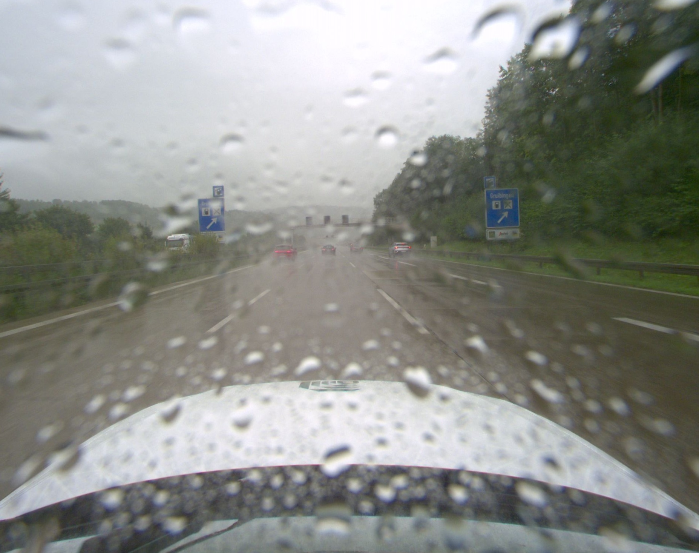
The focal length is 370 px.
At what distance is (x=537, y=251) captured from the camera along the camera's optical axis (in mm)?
26783

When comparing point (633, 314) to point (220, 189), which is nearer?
point (633, 314)

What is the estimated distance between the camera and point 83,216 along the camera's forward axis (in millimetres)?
42202

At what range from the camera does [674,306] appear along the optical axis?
875 centimetres

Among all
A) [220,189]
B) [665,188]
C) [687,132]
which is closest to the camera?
[687,132]

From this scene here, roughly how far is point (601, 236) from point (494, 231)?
6.85 metres

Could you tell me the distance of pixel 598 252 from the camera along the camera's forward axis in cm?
1975

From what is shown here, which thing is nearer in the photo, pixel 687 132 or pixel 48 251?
pixel 48 251

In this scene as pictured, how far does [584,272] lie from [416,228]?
137 ft

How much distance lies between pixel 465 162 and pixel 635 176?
10890mm

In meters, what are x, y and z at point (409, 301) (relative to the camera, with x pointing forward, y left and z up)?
(9.82, -1.51, -0.61)

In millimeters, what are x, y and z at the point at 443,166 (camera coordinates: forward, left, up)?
(27354, -6932, 8176)

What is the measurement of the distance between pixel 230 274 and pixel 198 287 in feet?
8.05

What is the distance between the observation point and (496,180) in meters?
26.8

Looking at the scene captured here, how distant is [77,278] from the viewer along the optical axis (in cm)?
998

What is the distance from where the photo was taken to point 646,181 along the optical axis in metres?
16.9

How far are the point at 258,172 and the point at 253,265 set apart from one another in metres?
6.99

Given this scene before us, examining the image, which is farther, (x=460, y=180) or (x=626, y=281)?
(x=460, y=180)

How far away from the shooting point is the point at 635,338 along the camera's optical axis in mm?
6140

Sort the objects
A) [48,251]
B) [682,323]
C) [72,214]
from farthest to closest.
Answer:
[72,214] > [48,251] > [682,323]

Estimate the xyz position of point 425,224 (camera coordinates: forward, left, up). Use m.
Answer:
(55.81, -11.31, 7.85)

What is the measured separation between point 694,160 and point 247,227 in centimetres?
2482

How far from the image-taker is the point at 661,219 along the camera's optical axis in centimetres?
1656
